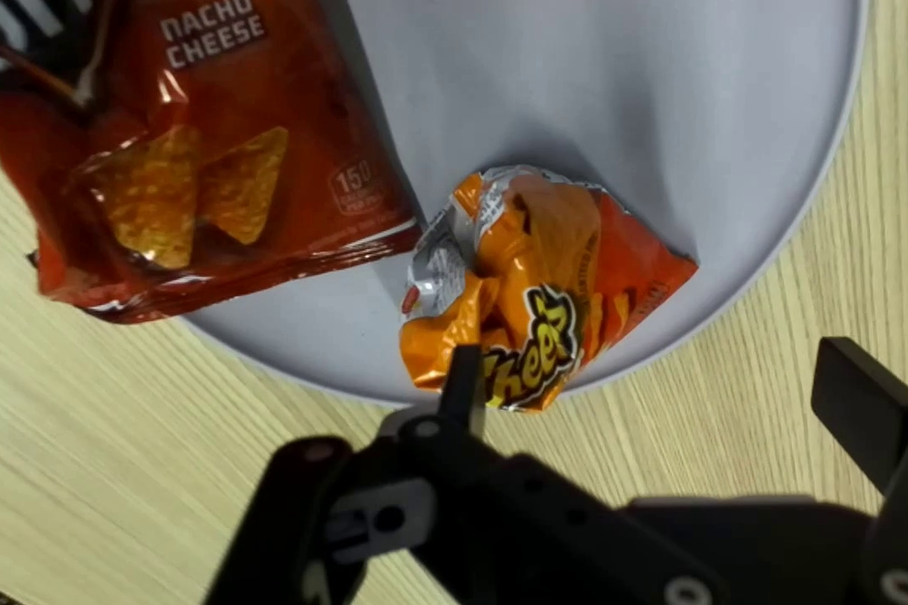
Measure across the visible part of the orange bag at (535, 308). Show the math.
Actual span ~ 7.2 cm
Endpoints: (430, 225), (596, 356)
Span in the image = sqrt((596 - 430)**2 + (356 - 225)**2) = 211 px
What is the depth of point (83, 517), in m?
0.339
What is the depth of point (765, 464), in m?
0.329
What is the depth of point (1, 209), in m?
0.228
